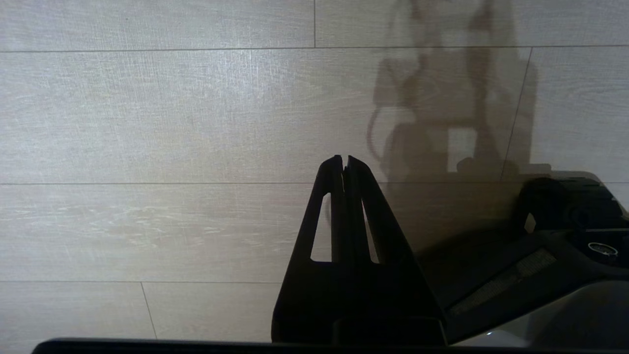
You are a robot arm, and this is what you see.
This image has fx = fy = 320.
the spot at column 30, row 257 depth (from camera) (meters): 0.566
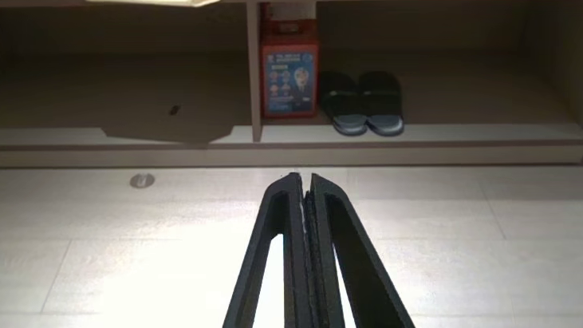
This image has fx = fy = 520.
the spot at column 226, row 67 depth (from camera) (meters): 1.542
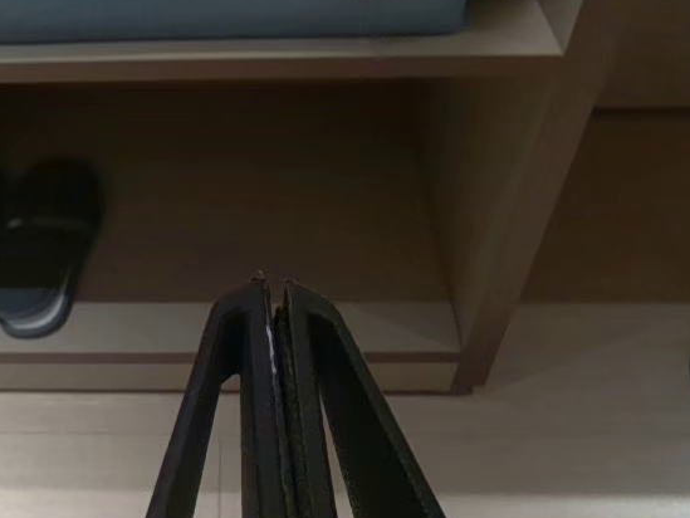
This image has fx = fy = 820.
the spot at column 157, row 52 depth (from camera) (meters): 0.626
